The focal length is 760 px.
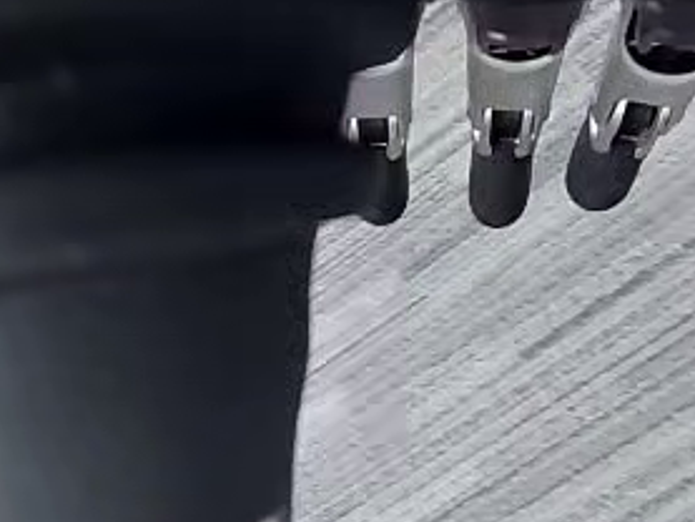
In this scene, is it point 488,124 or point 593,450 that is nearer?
point 488,124

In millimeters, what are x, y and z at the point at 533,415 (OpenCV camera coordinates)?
(153, 127, 610)

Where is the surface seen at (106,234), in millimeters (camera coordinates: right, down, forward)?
(-14, -1, 47)

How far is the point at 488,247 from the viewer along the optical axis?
0.678m

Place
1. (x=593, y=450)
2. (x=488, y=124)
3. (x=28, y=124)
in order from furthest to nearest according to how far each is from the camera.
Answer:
(x=593, y=450), (x=488, y=124), (x=28, y=124)

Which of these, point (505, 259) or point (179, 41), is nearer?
point (179, 41)

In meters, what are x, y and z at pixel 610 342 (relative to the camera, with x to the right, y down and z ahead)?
(0.215, 0.066, 0.608)

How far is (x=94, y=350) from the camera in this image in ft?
0.155

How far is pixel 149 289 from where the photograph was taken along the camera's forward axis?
0.049m

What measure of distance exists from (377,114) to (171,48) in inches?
3.89

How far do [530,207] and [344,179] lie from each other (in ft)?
2.086

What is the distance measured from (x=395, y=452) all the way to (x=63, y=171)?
0.623m

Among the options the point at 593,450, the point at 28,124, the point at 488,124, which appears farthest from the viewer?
the point at 593,450

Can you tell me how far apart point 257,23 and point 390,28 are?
0.044ft

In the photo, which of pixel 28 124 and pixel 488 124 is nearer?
pixel 28 124

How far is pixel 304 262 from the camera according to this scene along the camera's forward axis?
64 mm

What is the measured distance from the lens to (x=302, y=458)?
2.201 ft

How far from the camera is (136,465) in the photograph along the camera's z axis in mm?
49

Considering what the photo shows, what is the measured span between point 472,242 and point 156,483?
0.649 metres

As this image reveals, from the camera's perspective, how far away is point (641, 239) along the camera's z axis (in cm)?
62.9

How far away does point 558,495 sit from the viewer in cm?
58.1

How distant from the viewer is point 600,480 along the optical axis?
573 millimetres

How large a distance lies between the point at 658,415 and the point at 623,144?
47.3cm
